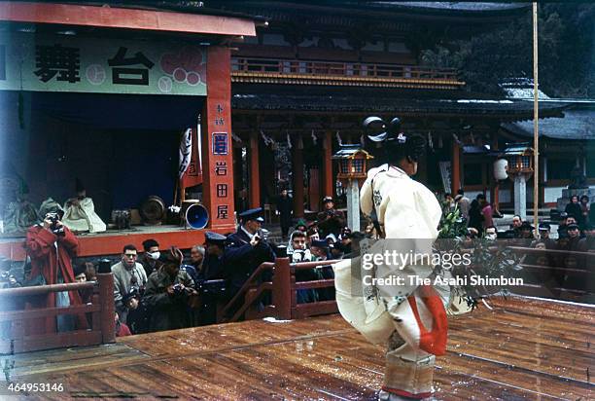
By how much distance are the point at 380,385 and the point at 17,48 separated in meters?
8.56

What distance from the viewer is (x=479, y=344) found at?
22.0ft

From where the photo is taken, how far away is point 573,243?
9555mm

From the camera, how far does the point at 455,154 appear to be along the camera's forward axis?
77.3ft

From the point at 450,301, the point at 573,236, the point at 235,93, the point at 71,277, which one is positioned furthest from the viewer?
the point at 235,93

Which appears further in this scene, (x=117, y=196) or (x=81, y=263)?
(x=117, y=196)

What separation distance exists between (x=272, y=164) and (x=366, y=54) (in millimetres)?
5341

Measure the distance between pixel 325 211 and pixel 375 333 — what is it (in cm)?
946

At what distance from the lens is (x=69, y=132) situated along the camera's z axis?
1441cm

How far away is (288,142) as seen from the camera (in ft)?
67.4

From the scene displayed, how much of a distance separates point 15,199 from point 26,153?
7.37ft

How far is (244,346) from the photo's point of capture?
22.3ft

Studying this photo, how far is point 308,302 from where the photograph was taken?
8.63 m

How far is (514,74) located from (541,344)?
31.6 metres

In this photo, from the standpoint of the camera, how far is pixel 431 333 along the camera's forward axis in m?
4.35

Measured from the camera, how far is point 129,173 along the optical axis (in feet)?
46.9

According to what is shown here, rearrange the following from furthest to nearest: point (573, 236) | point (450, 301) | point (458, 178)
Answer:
point (458, 178), point (573, 236), point (450, 301)

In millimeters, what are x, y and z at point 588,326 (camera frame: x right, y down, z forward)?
(3086, 1334, 7402)

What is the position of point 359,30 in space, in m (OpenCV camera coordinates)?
(2.06, -5.67, 23.36)

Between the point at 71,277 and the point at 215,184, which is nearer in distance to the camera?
the point at 71,277

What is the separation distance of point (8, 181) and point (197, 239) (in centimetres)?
341

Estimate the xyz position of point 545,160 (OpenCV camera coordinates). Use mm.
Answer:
(9791, -1590, 27531)

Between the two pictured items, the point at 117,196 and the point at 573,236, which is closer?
the point at 573,236
